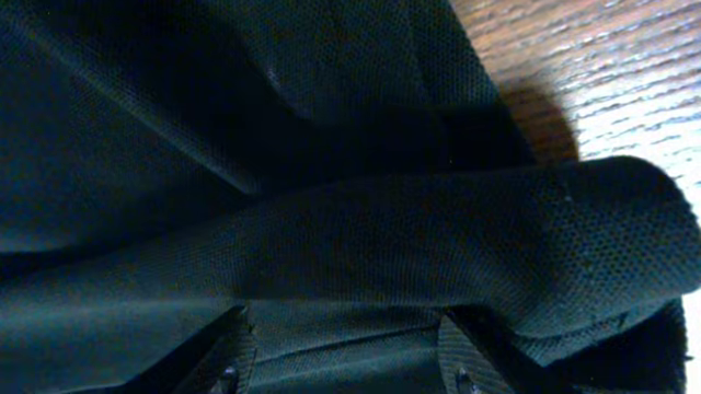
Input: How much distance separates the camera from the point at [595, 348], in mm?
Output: 81 millimeters.
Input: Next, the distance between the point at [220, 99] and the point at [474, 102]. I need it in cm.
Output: 5.8 centimeters
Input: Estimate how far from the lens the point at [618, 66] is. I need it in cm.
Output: It's 6.8 centimeters away.
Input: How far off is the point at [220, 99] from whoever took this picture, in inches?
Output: Looks like 3.3 inches.
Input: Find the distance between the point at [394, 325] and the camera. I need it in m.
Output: Roughly 0.098 meters.
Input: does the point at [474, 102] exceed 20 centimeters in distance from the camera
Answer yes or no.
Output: no
